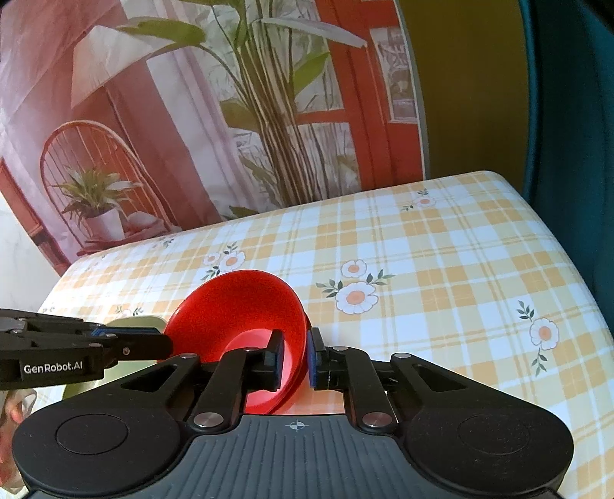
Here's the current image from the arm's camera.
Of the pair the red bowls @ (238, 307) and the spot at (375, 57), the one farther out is the spot at (375, 57).
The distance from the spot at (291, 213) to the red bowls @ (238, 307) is 0.246 m.
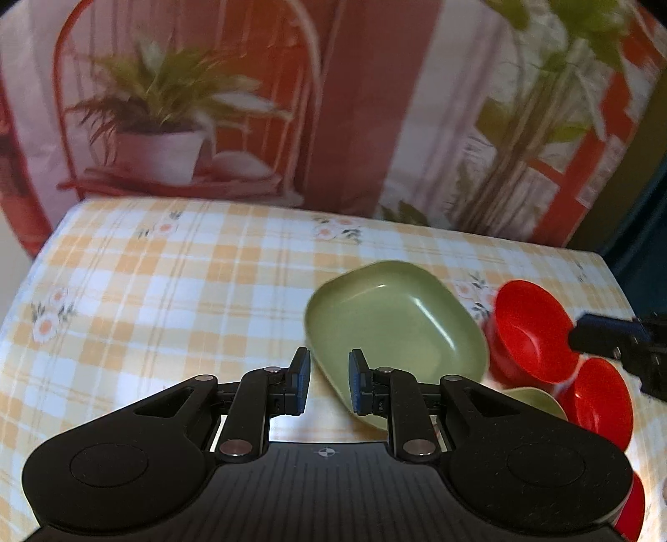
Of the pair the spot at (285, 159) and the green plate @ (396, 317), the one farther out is the spot at (285, 159).
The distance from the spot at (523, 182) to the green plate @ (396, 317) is 0.321 m.
